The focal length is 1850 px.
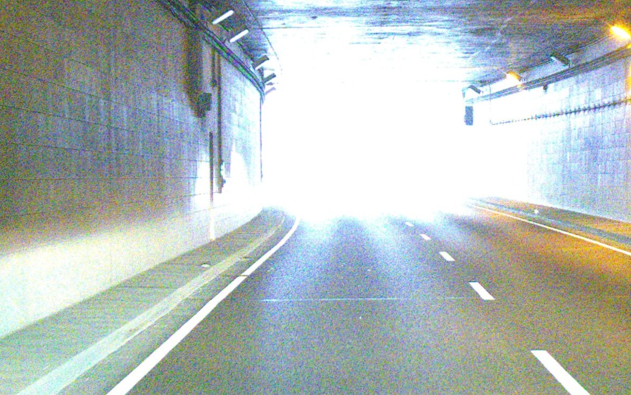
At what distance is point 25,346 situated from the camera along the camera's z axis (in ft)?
47.1

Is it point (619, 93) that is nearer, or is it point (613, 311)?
point (613, 311)

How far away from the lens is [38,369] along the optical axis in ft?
41.8

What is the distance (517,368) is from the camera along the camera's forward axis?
46.3ft

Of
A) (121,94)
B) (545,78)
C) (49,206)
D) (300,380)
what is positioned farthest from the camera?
(545,78)

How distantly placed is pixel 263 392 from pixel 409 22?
2832 cm

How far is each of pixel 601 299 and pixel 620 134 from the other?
79.8ft

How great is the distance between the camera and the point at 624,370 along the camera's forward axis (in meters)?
13.8

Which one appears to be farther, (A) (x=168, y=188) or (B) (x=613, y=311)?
(A) (x=168, y=188)

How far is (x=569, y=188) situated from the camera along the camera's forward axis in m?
55.5

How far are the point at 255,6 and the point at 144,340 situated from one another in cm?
1980

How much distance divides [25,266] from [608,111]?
33268 millimetres

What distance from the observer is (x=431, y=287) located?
23197 mm

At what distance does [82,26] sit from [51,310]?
330 centimetres

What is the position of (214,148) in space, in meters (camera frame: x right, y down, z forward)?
(-1.81, -0.86, 32.99)

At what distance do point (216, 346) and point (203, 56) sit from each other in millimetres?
15806

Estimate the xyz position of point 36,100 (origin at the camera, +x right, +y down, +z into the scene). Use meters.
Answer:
(-2.40, -0.83, 15.95)

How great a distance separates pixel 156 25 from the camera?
966 inches

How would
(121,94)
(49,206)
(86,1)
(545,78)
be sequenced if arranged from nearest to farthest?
(49,206)
(86,1)
(121,94)
(545,78)

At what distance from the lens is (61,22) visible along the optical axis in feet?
56.4

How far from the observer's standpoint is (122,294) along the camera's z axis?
20283mm

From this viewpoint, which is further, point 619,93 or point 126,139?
point 619,93

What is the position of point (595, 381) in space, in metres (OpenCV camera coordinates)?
(2.02, 1.32, 13.27)
